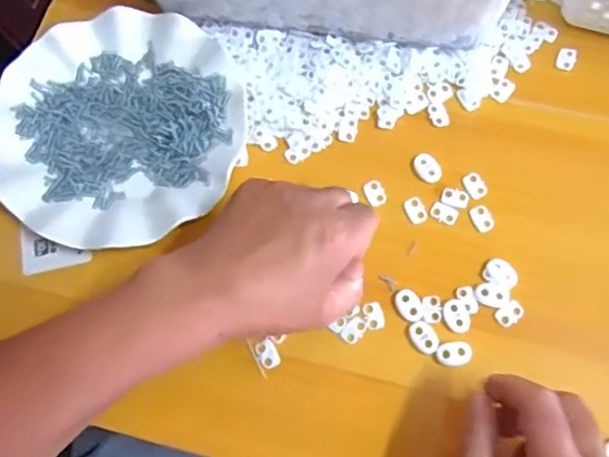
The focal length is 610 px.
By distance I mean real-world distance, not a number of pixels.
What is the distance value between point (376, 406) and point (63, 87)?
1.072 ft

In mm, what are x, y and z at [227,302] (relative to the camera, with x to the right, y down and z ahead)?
(-41, 40, 334)

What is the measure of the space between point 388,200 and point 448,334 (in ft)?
0.340

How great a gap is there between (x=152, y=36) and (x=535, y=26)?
29.5 cm

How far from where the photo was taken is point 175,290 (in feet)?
1.100

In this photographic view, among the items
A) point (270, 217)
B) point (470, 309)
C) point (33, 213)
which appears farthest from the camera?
point (33, 213)

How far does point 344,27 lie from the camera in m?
0.465

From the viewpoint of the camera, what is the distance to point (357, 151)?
0.450 m

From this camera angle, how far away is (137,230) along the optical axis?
0.433 meters

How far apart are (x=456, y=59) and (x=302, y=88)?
0.118 m

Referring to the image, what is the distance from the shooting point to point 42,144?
46.3 centimetres

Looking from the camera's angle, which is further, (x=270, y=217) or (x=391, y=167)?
(x=391, y=167)

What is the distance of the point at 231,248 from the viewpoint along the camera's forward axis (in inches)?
13.39

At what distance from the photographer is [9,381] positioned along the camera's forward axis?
0.322m

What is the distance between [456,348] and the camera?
39.6 centimetres

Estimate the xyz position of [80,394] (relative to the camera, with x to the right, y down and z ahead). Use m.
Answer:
(-0.116, 0.087, 0.329)

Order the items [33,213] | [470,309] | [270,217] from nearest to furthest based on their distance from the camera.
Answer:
[270,217], [470,309], [33,213]

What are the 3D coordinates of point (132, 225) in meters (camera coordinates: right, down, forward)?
(-0.118, -0.002, 0.435)

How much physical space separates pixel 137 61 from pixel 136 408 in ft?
0.847

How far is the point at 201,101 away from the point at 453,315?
234mm

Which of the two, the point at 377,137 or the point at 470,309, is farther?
the point at 377,137

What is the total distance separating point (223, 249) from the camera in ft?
1.119
